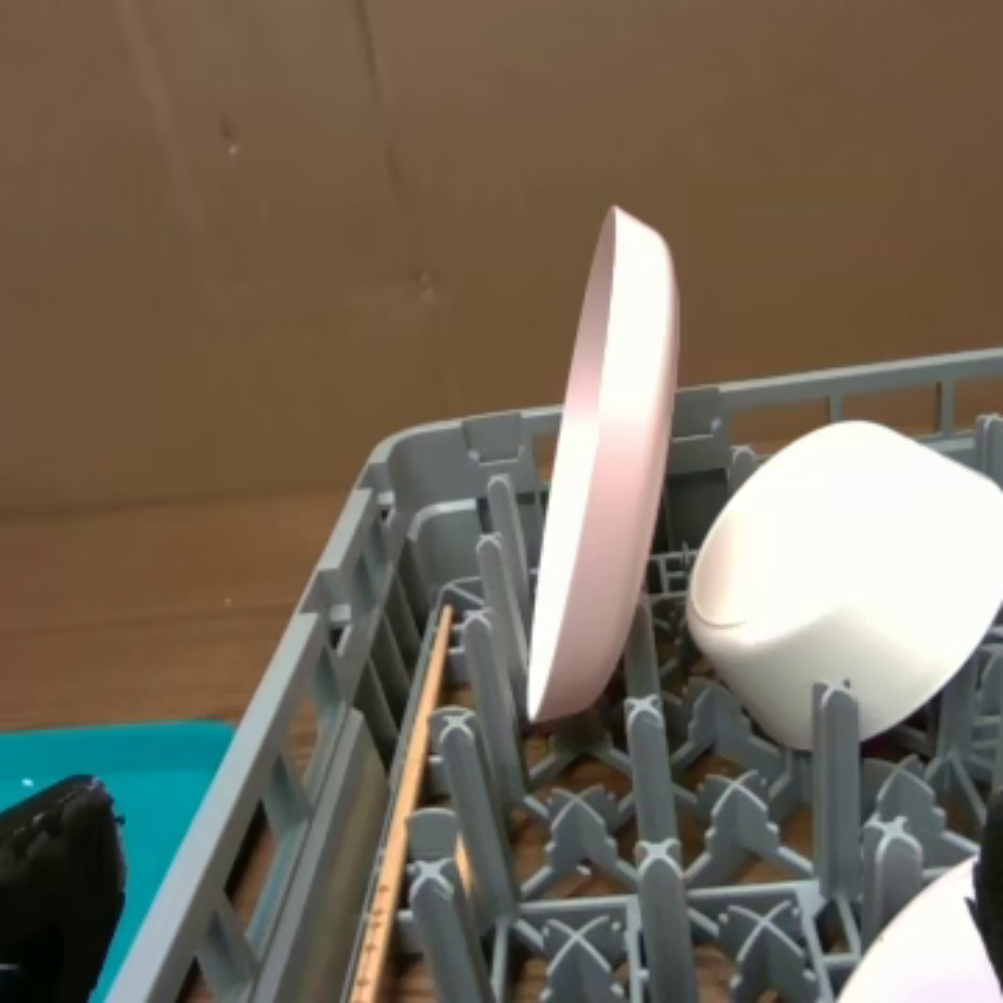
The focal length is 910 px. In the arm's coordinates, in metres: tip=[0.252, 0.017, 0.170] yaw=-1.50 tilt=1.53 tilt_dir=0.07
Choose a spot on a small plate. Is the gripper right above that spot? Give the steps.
Small plate: pixel (625, 349)
Spot straight below the gripper: below the image
Offset right in the image ≈ 0.020 m
Offset up in the image ≈ 0.168 m
Image right, in the arm's axes = (cos(yaw), sin(yaw)) = (cos(-1.50), sin(-1.50)) = (0.071, -0.997)
Image up, in the arm's axes = (-sin(yaw), cos(yaw)) = (0.997, 0.071)
Move = offset right · image right + offset up · image up = 0.020 · (0.071, -0.997) + 0.168 · (0.997, 0.071) = (0.169, -0.008) m
Goal = tip + move = (0.252, 0.017) + (0.169, -0.008) = (0.421, 0.009) m
Distance to move = √(0.169² + (-0.008)²) = 0.169 m
Lined up (within 0.02 m)? 0.169 ≥ 0.02, so no
